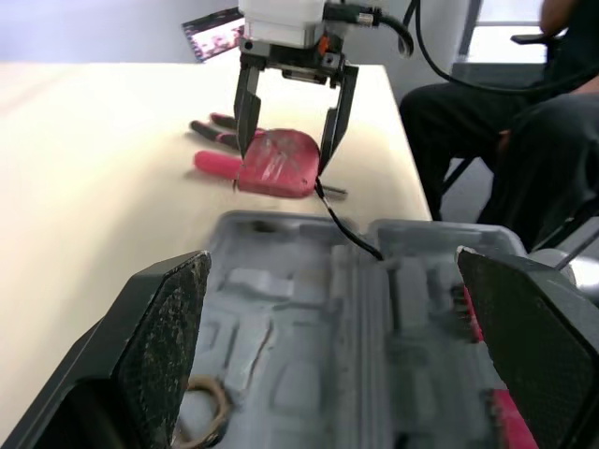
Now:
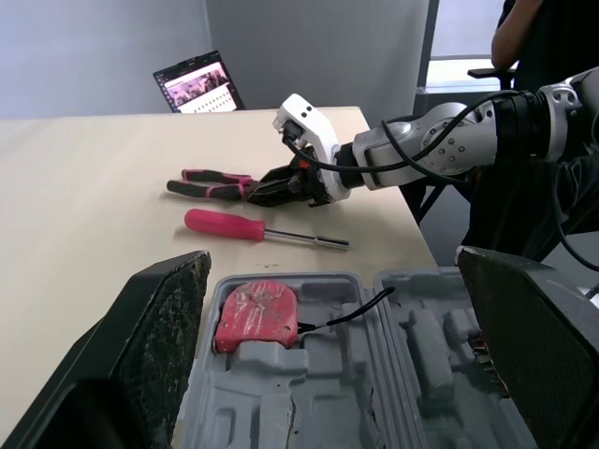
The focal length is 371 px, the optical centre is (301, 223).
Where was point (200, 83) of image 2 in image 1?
[230, 37]
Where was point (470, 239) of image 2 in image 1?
[488, 211]
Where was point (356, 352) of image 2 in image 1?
[337, 289]
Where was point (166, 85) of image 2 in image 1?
[194, 37]
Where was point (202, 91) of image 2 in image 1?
[231, 45]
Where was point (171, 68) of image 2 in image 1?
[201, 20]
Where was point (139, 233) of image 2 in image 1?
[153, 168]
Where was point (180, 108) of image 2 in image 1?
[207, 60]
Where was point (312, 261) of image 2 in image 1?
[310, 204]
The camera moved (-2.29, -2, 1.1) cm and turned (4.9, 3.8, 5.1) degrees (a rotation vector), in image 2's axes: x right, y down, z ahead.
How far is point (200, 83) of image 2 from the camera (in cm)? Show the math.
Same point in image 1: (230, 37)
Lens distortion: small
Without the rotation = (230, 37) rotated by (-4.9, -3.8, -5.1) degrees = (193, 80)
Shift in x = 193 - 200 = -7 px, too small to triangulate
Estimated depth: about 100.3 cm
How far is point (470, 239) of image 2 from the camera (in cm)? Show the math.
Same point in image 1: (488, 211)
Lens distortion: small
Without the rotation = (488, 211) rotated by (-4.9, -3.8, -5.1) degrees = (458, 228)
Shift in x = 458 - 470 = -12 px
Pixels from centre = 458 - 301 = 157 px
Depth = (focal length * move right - pixels from centre * move ahead) / shift = (371 * (-2.29) - 157 * 1.1) / (-12) = (-849.59 - 172.7) / (-12) = -1022.29 / (-12) = 85.2 cm
